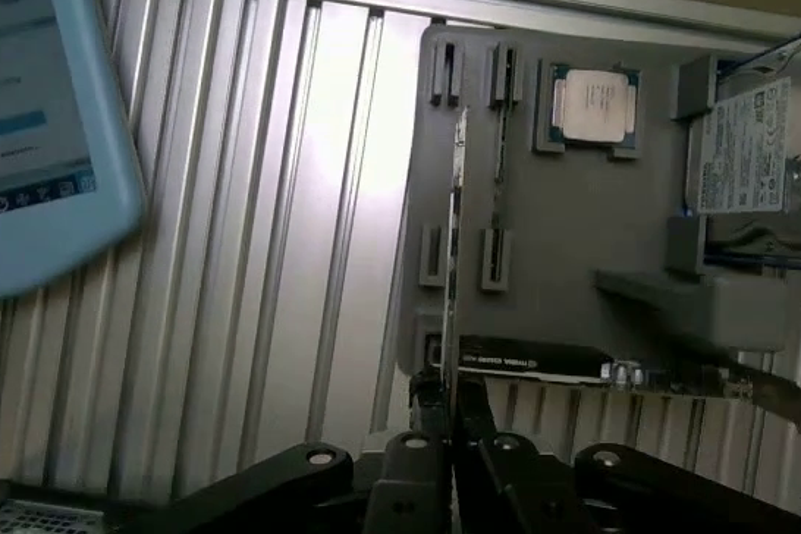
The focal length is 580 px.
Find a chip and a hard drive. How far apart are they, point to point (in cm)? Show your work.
Chip: at (594, 109), depth ≈ 34.0 cm
Hard drive: at (776, 145), depth ≈ 26.4 cm
Gap in the image plane ≈ 6.7 cm
Depth gap = 34.0 - 26.4 = 7.6 cm
Straight-line distance = √(gap in the image plane² + depth gap²) = √(6.7² + 7.6²) = 10.1 cm
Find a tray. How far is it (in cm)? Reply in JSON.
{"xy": [564, 245], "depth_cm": 35.1}
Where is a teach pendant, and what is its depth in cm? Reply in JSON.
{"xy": [5, 87], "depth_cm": 32.0}
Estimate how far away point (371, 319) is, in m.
0.36
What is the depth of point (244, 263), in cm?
35.7
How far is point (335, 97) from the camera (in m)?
0.36
